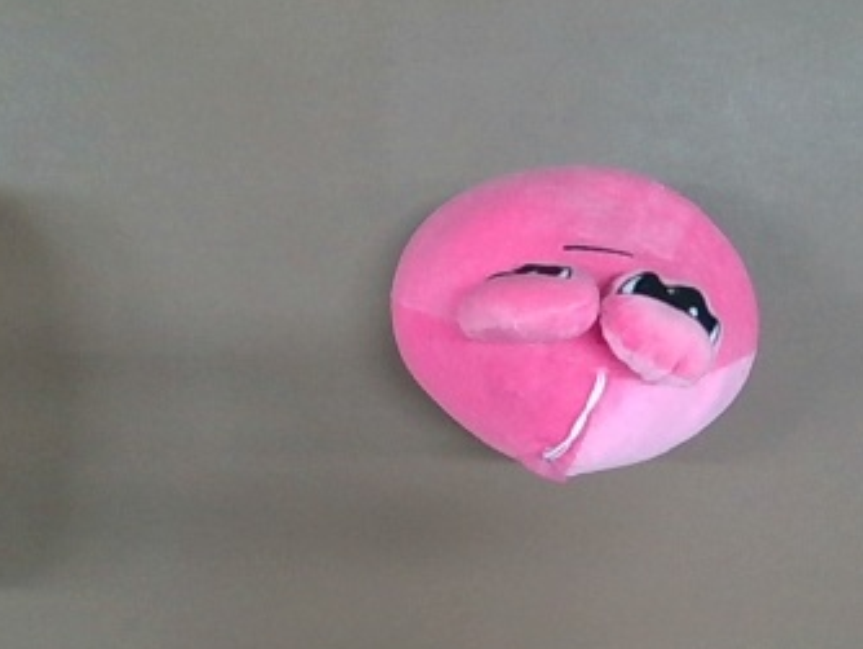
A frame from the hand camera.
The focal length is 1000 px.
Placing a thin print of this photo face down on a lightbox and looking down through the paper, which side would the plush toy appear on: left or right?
Left
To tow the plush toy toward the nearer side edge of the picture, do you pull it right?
Yes
